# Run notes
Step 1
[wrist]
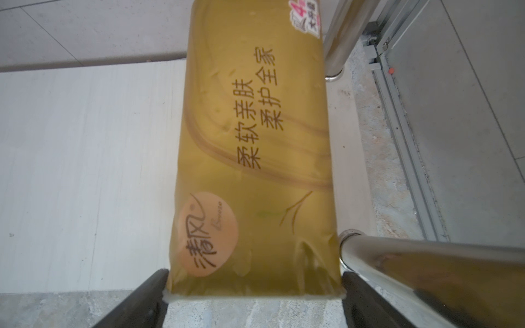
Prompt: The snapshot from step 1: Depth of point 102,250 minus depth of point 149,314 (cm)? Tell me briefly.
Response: By about 7.9 cm.

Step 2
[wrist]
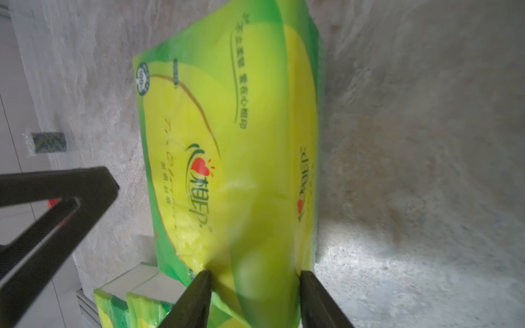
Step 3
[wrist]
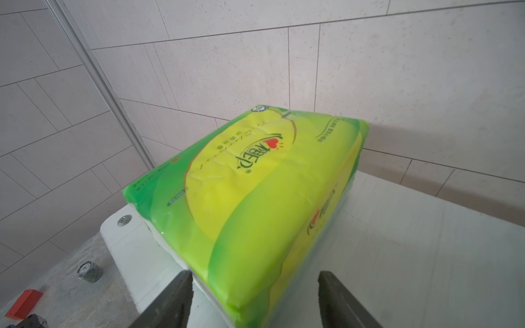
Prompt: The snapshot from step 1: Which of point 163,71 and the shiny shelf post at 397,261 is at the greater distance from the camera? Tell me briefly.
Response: Point 163,71, I'd say.

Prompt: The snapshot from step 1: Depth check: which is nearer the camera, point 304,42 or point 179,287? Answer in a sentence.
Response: Point 179,287 is nearer the lens.

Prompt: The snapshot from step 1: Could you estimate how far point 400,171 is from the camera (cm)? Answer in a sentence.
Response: The camera is 22.4 cm from point 400,171.

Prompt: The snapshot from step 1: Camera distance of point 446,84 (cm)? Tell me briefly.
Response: Close to 22.2 cm.

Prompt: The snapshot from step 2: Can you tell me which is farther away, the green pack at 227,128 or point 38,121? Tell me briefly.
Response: Farther: point 38,121

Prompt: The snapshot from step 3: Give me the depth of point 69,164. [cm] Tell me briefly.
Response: 60.8 cm or so.

